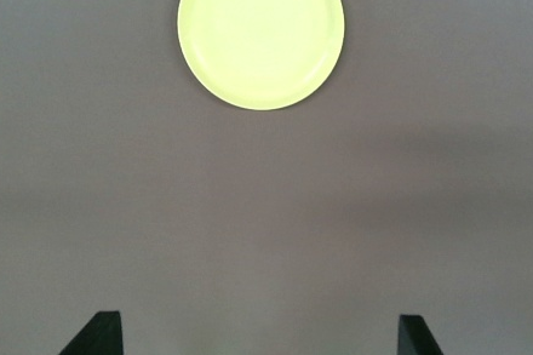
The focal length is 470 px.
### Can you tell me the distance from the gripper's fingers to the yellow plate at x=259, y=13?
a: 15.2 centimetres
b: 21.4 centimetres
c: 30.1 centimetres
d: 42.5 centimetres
d

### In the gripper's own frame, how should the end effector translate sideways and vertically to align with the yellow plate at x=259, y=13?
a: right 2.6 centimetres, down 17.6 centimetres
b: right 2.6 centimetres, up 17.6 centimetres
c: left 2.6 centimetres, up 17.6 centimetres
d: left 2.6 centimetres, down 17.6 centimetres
c

